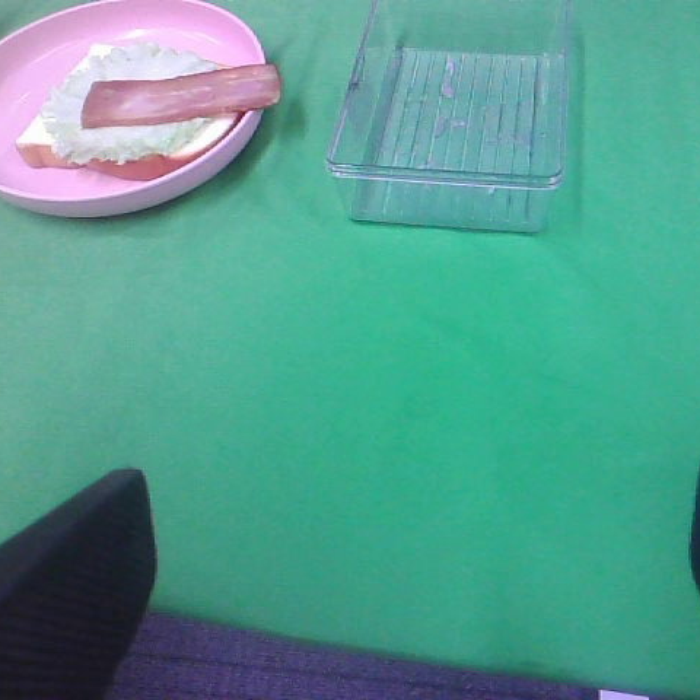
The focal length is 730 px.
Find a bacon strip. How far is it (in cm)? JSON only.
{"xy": [115, 102], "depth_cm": 43.8}
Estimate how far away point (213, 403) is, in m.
0.365
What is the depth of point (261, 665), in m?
0.297
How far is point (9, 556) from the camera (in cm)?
8.8
